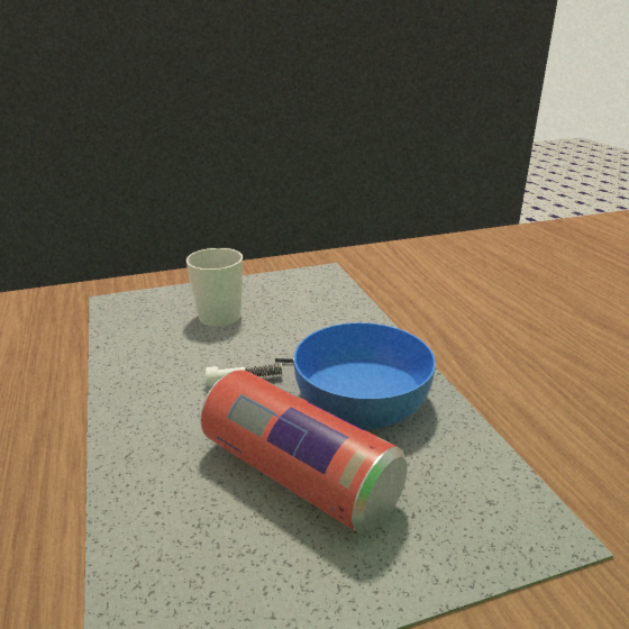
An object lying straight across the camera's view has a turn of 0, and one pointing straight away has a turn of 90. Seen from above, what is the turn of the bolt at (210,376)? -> 11°
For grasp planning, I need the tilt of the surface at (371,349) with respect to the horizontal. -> 67°
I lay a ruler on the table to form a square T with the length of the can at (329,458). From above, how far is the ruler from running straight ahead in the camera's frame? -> 40°
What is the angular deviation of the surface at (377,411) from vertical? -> 7°
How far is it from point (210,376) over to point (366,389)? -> 12.4 centimetres
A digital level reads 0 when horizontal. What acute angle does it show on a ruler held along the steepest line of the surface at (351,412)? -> 80°
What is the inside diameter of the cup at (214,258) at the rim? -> 5.0 centimetres
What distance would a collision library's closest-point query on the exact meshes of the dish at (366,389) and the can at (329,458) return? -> 1.6 centimetres
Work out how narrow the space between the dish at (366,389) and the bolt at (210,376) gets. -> 2.0 centimetres
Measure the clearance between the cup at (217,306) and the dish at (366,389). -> 11.1 centimetres
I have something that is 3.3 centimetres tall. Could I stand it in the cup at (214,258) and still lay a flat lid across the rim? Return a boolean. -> true
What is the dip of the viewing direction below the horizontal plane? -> 28°
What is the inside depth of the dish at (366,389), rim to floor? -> 3.0 centimetres
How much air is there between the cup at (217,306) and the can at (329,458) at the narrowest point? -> 14.2 centimetres
